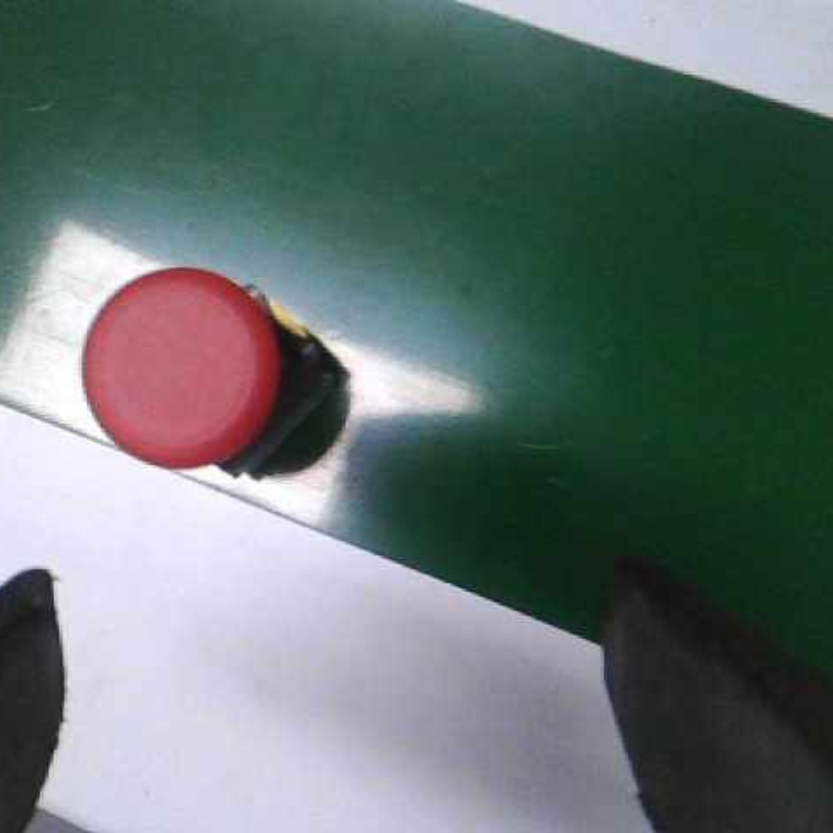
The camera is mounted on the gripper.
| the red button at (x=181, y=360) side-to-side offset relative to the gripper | 2.9 cm to the left |
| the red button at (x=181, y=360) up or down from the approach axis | up |
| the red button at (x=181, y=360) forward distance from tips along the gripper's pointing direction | 3.9 cm |
